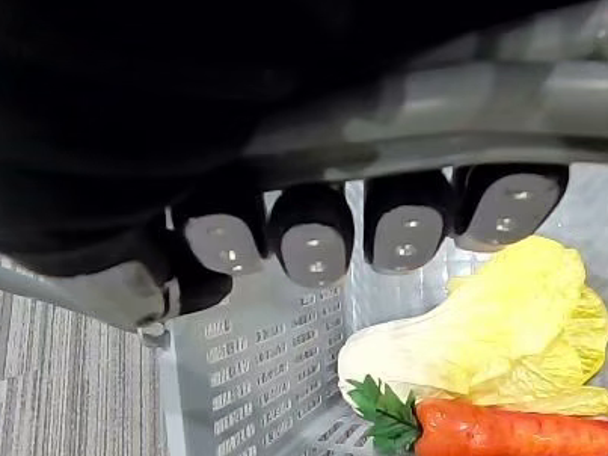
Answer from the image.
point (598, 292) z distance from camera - 11.6 inches
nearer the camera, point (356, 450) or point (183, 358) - point (183, 358)
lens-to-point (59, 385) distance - 30.8 inches
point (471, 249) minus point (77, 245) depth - 0.8 inches
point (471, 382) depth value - 11.5 inches
